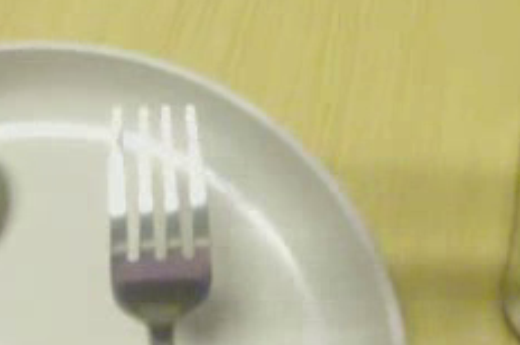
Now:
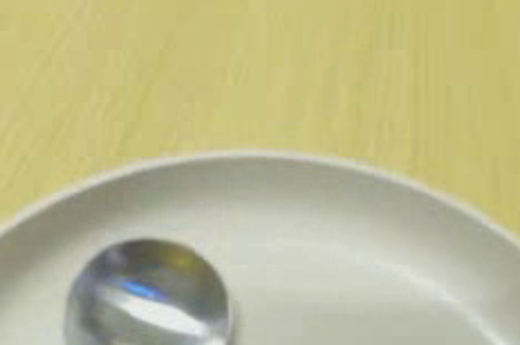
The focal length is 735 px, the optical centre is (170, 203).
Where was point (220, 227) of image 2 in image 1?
[2, 114]
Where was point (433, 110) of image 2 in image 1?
out of view
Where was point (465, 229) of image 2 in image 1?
[237, 111]
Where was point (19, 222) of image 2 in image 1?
out of view
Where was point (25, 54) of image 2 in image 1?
out of view
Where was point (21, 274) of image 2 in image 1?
out of view
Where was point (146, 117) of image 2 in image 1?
out of view
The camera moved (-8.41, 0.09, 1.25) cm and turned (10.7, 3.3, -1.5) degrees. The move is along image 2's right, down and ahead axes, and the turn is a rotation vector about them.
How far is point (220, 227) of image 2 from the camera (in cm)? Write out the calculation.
In image 1: (2, 114)
Lens distortion: too large to triangulate
Depth ≈ 23.0 cm
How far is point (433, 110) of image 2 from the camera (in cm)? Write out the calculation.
In image 1: out of view, so can't triangulate
Depth ≈ 28.9 cm
